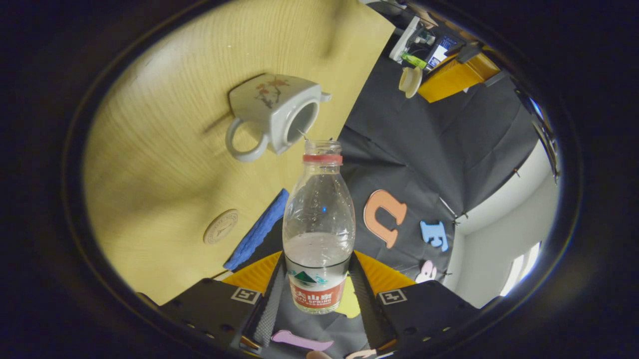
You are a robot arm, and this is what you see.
Question: How far back is the spot at column 369, row 209 relative to the spot at column 345, row 263, as seen by the camera?
Answer: 61.3 centimeters

Question: What is the distance between the camera and the spot at column 288, row 315?
Answer: 47.4 centimeters

Question: Is the spot at column 357, row 196 in excess of 100 centimeters from the lens? (Y/N)
Answer: N

Question: How far does the spot at column 434, row 204 sit from the spot at column 345, row 263?
Answer: 93.8 centimeters

Question: Depth check: is the spot at column 422, row 175 in front of the spot at column 329, row 278 from the camera's point of view? (Y/N)
Answer: N

